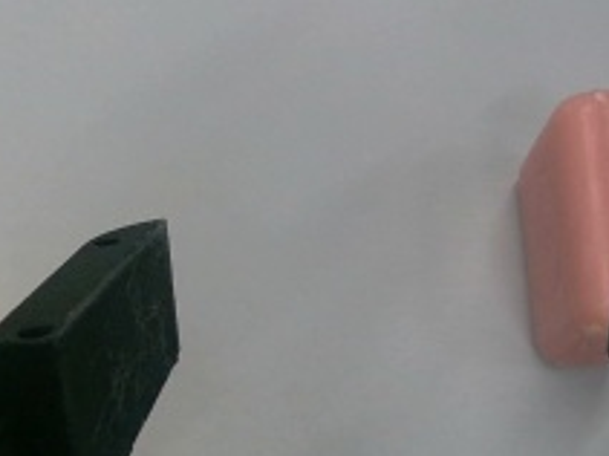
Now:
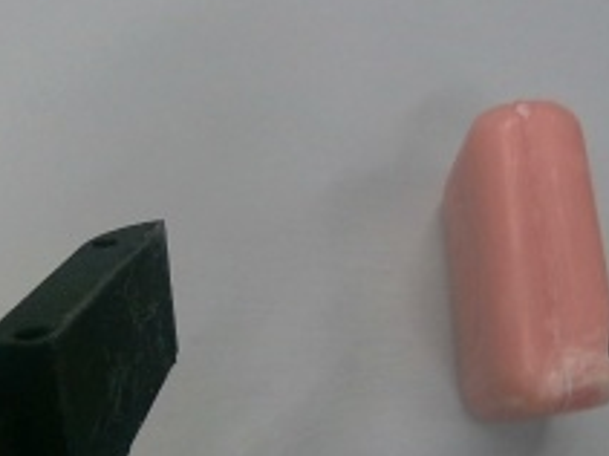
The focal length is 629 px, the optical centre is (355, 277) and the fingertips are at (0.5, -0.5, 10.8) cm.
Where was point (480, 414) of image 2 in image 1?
[551, 357]
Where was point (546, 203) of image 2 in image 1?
out of view
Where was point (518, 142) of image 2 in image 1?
[596, 122]
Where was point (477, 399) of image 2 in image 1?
[549, 343]
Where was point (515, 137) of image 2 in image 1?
[593, 118]
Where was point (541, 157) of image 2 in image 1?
out of view
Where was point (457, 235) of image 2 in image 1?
[536, 202]
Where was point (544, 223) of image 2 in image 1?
out of view
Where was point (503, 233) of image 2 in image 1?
[584, 194]
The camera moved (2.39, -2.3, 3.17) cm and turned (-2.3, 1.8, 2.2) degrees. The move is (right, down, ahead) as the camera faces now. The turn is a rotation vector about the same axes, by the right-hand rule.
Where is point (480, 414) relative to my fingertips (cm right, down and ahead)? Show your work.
Same point in image 1: (551, 357)
Lens distortion: small
Without the rotation = (551, 357) rotated by (2.3, -1.8, -2.2) degrees = (531, 324)
Shift in y = 324 - 414 = -90 px
Pixels from centre = 324 - 277 = 47 px
Depth = (focal length × move down - pixels from centre × move ahead) / shift = (629 × (-2.3) - 47 × 3.17) / (-90) = (-1446.7 - 148.99) / (-90) = -1595.69 / (-90) = 17.7 cm
Right of the camera = (x - centre x) × depth / focal length = (480 - 355) × 17.7 / 629 = 3.5 cm
Down from the camera = (y - centre y) × depth / focal length = (414 - 277) × 17.7 / 629 = 3.9 cm
From the fingertips = (right, down, depth) - fingertips = (3.5, 3.9, 17.7) - (0.5, -0.5, 10.8) = (3.0, 4.4, 6.9) cm
Between the fingers? no
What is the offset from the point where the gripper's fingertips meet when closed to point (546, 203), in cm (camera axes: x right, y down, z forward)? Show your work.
Same point in image 1: out of view, so can't triangulate
Depth by eye ≈ 14.8 cm
Right of the camera = (x - centre x) × depth / focal length = (546 - 355) × 14.8 / 629 = 4.5 cm
Down from the camera = (y - centre y) × depth / focal length = (203 - 277) × 14.8 / 629 = -1.7 cm
From the fingertips = (right, down, depth) - fingertips = (4.5, -1.7, 14.8) - (0.5, -0.5, 10.8) = (4.0, -1.2, 4.0) cm
Between the fingers? no
